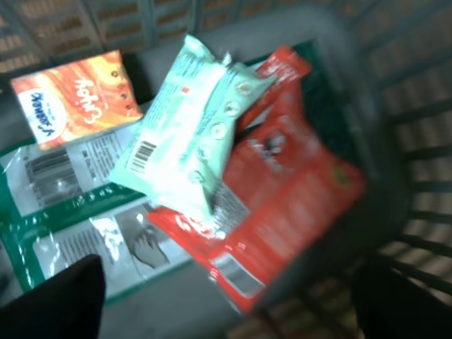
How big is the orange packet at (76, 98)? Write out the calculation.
True span ≈ 7.2 cm
Edges: (25, 116), (129, 81)
Span in pixels = √((129 − 25)² + (116 − 81)²) = 110 px
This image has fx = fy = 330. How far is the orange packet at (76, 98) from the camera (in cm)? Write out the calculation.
Depth = focal length × true span / span in pixels = 330 × 7.2 / 110 = 21.6 cm
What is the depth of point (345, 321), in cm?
22.7
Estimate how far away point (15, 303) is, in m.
0.065
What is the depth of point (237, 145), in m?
0.246
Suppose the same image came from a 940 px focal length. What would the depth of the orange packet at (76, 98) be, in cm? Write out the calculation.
Depth = focal length × true span / span in pixels = 940 × 7.2 / 110 = 61.5 cm
